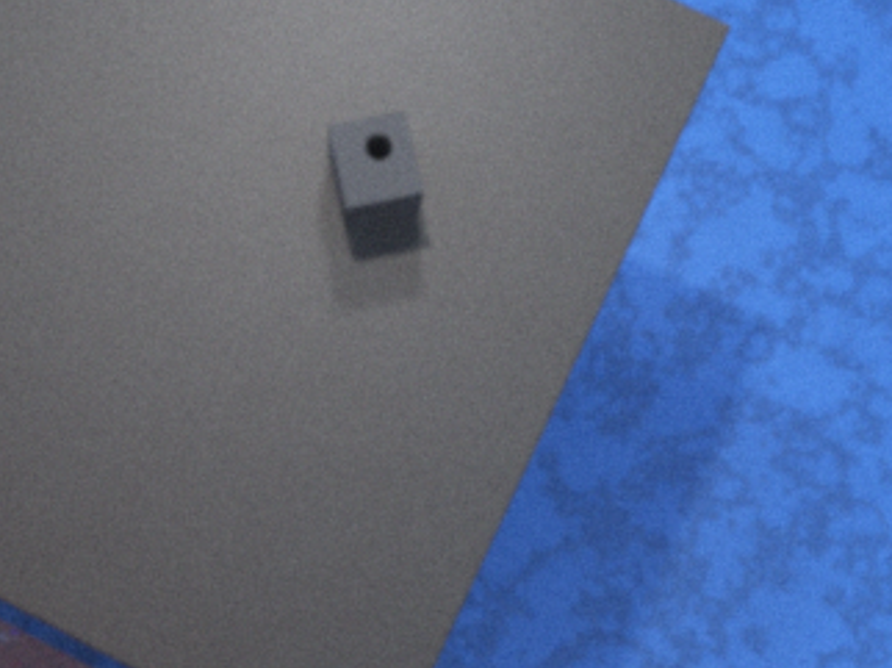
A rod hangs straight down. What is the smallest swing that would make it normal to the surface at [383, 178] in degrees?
0°
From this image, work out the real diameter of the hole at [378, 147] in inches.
0.8 inches
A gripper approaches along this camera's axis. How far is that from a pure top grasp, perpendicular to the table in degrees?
11°
